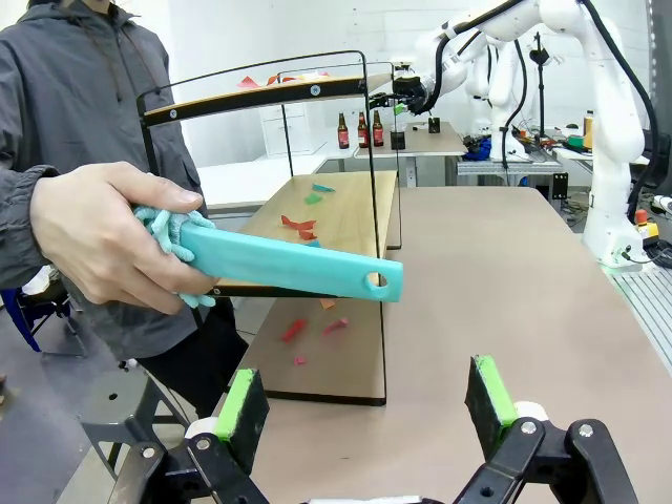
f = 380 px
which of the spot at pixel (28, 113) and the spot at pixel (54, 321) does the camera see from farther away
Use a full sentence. Out of the spot at pixel (28, 113) and the spot at pixel (54, 321), the one further from the camera is the spot at pixel (54, 321).
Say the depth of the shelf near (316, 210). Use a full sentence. The z-distance from the camera to the shelf near (316, 210) is 525 mm.
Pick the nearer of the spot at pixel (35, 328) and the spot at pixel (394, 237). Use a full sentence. Between the spot at pixel (35, 328) and the spot at pixel (394, 237), the one more in the foreground is the spot at pixel (394, 237).
